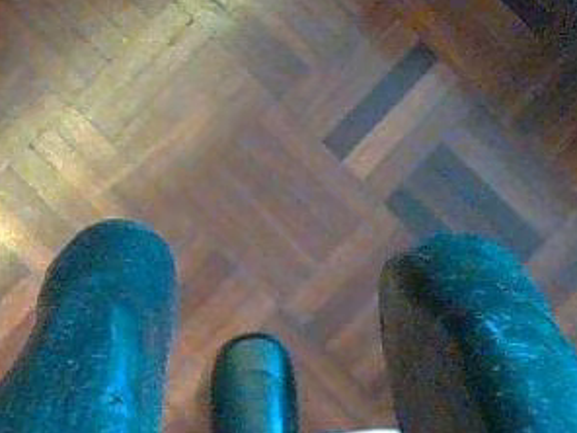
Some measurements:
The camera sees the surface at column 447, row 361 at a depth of 7.9cm.
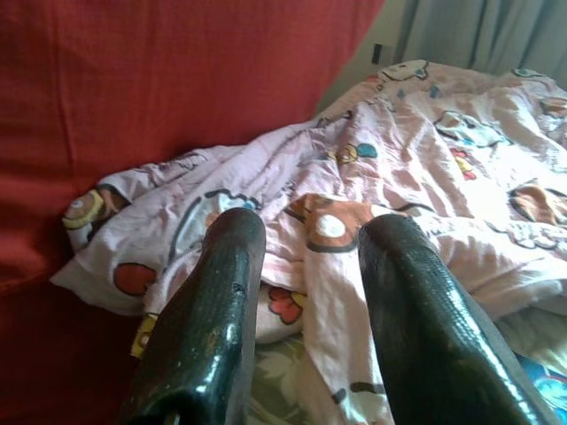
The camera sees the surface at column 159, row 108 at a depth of 49.2cm.
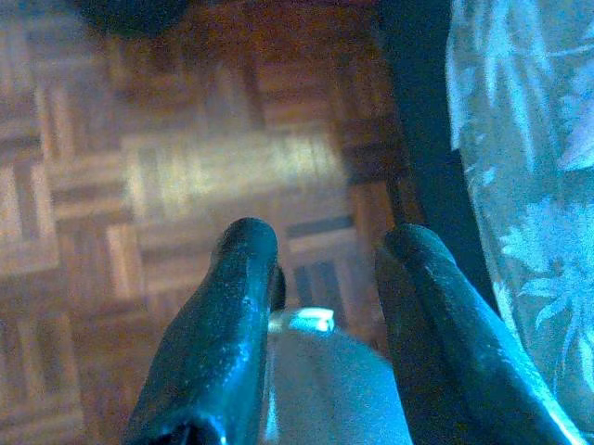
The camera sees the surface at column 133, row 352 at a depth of 60.4cm.
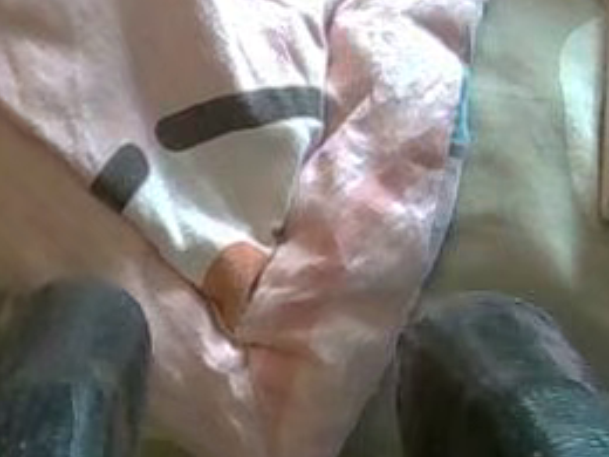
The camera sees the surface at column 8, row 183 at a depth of 24.8cm.
